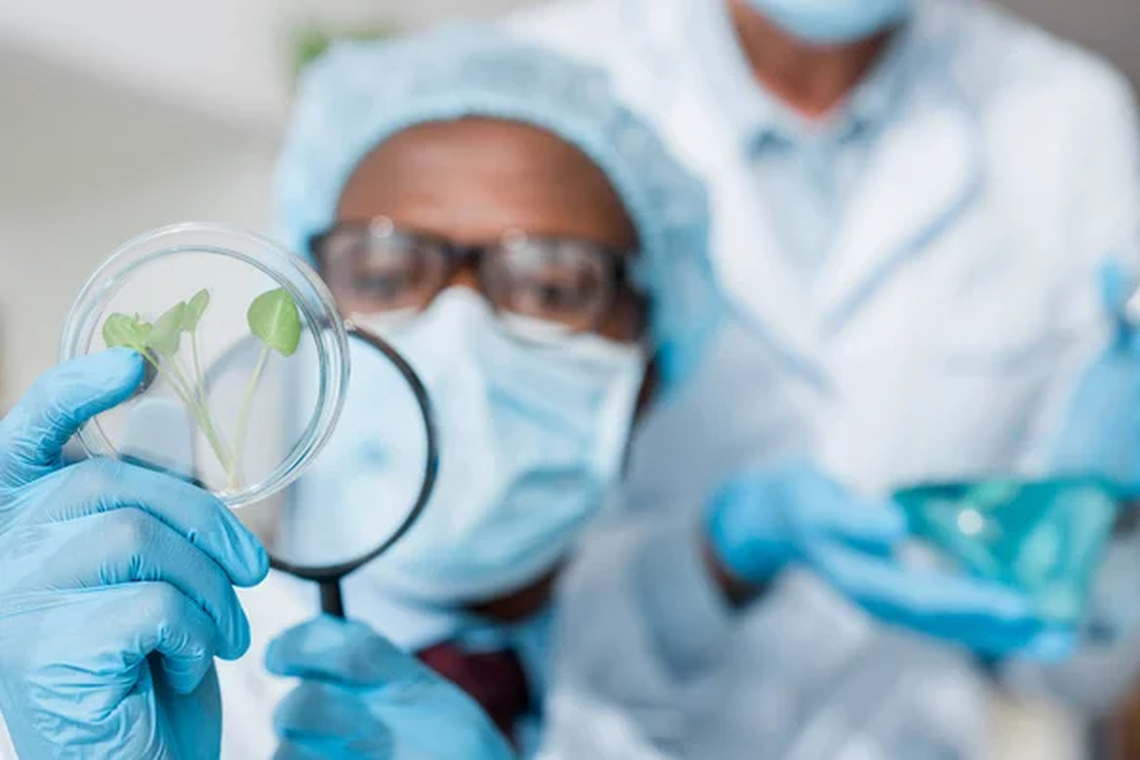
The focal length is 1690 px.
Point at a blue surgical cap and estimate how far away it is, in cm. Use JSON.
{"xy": [510, 94], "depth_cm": 74.1}
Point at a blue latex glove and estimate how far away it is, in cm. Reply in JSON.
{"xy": [865, 563], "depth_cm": 77.8}
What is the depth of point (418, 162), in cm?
73.8
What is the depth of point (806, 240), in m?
0.925
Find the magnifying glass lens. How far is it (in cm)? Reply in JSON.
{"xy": [346, 466], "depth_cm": 67.1}
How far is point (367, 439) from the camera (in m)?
0.661
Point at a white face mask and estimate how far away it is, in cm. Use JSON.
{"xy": [493, 447], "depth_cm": 69.3}
